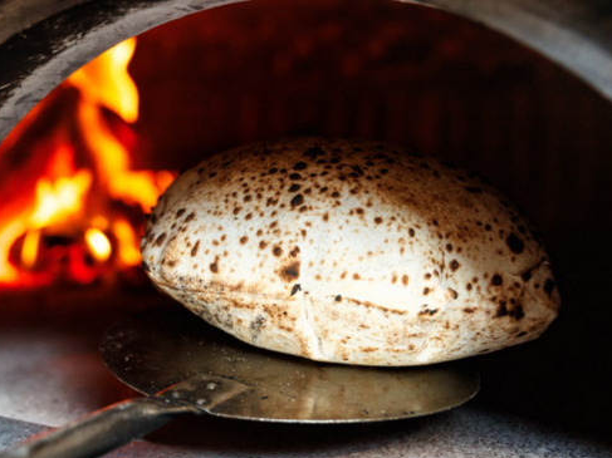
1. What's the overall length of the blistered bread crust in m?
0.225
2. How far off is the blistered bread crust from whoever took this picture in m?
0.444
